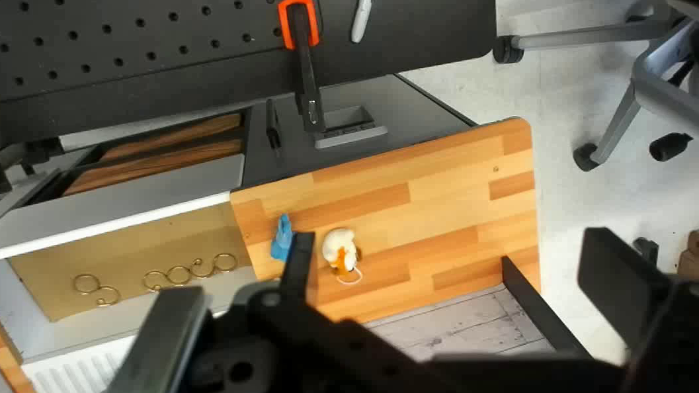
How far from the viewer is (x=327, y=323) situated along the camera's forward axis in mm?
98

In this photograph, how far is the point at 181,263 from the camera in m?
0.725

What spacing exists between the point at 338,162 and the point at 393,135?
9.8cm

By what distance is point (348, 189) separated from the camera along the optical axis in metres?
0.608

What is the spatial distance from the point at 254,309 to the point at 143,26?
1.322 feet

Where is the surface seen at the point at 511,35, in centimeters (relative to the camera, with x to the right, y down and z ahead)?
(42.8, -42.6, 126.4)

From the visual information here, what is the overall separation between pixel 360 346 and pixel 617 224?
173.4cm

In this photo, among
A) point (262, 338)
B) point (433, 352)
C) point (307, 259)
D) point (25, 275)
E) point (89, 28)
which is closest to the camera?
point (262, 338)

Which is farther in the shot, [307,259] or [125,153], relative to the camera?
[125,153]

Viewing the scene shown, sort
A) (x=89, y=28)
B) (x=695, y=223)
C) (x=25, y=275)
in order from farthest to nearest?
(x=695, y=223) → (x=25, y=275) → (x=89, y=28)

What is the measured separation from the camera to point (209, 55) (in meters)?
0.448

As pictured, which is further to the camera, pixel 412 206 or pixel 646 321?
pixel 412 206

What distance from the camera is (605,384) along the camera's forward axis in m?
0.088

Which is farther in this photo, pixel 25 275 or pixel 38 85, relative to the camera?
pixel 25 275

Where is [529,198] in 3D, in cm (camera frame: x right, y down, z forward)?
(24.4, 0.2, 64.7)

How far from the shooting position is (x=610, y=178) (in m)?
1.498

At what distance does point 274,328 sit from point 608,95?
1.526m

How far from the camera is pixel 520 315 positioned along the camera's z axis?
63.3cm

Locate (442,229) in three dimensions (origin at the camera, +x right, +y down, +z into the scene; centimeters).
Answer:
(12.4, 4.4, 64.7)

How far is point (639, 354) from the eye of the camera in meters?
0.088

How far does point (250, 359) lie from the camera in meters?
0.113

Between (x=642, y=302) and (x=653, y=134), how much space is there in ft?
5.250

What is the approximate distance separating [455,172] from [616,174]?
1129 mm
